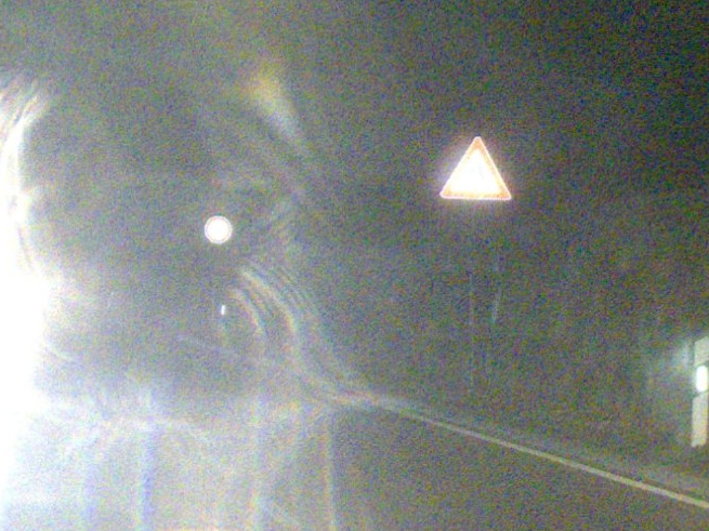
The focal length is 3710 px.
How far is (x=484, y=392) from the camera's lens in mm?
43840

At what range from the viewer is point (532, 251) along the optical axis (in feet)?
144

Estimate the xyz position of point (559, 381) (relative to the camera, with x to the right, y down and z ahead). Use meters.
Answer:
(2.40, 1.35, 43.60)

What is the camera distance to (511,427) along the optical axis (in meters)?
37.1

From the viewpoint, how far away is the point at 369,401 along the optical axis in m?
44.2

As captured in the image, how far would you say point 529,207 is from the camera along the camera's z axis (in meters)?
43.9

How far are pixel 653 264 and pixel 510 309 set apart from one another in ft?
23.3

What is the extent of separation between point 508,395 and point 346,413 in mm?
3263

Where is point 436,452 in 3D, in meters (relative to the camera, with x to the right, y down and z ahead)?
(0.98, 2.20, 43.82)

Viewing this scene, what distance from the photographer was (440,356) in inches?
1727

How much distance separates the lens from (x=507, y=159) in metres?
43.8

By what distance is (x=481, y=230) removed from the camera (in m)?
43.8

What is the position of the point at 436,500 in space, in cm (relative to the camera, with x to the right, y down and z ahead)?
(98, 275, 4384)

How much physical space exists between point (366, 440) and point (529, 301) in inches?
99.7

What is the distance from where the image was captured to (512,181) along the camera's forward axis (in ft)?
144

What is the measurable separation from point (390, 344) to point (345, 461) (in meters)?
1.48

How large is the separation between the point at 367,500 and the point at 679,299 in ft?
30.4
